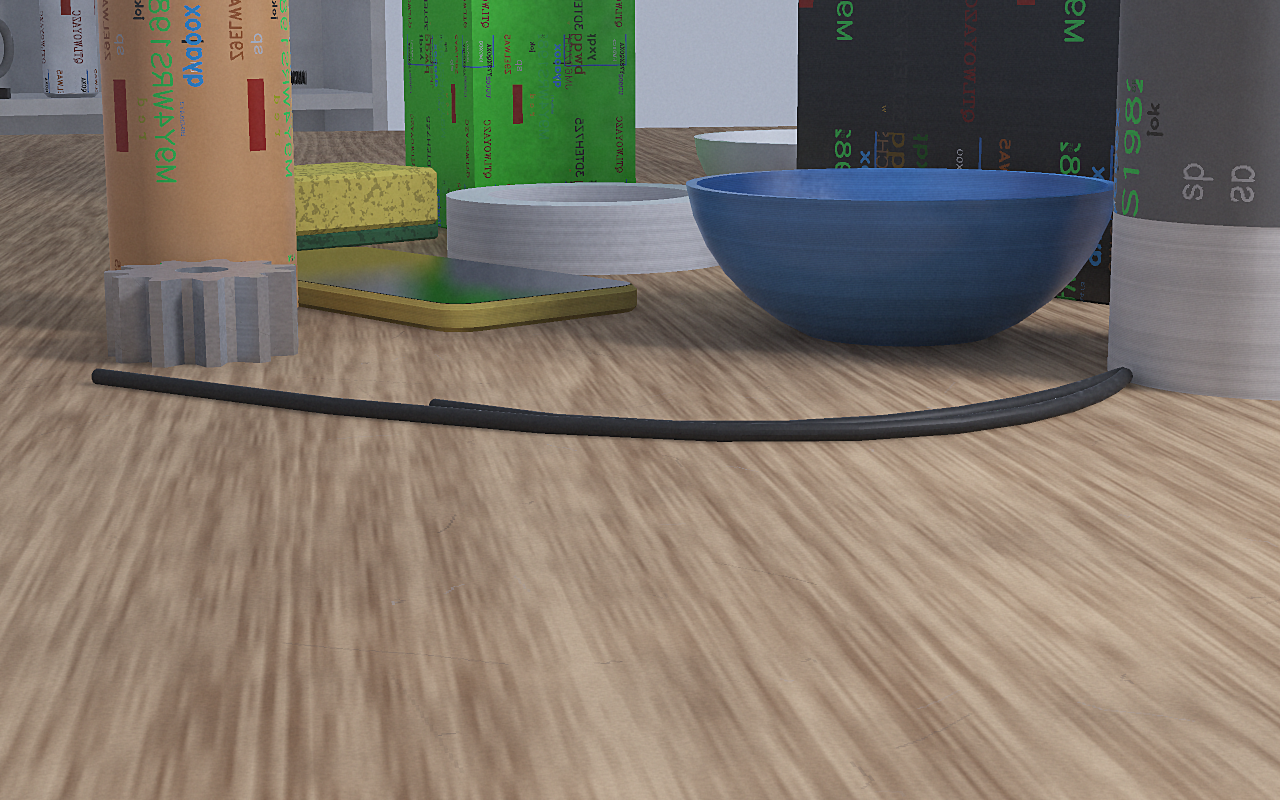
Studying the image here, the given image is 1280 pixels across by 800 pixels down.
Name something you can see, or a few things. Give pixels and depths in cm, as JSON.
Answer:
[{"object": "gear", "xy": [201, 312], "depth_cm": 53.5}]

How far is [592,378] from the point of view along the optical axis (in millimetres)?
518

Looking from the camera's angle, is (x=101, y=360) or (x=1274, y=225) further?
(x=101, y=360)

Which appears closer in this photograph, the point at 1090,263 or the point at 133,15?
the point at 133,15

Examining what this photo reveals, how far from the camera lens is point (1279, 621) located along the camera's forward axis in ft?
1.008

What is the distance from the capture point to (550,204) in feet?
2.399

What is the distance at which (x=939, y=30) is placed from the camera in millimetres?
691

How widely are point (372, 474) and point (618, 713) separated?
0.500 feet

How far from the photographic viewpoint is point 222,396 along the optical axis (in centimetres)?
48.7

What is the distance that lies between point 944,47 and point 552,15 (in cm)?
22.5

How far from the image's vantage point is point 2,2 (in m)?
2.197

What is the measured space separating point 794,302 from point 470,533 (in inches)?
8.48

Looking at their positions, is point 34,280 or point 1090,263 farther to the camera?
point 34,280

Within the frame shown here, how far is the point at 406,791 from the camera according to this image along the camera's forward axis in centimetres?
24.1

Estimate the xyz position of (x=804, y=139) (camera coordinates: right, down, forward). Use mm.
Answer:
(59, -93, 751)

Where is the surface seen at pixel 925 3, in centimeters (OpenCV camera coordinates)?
(9.5, -13.1, 69.5)

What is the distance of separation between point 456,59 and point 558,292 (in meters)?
0.275

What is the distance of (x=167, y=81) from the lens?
1.881ft
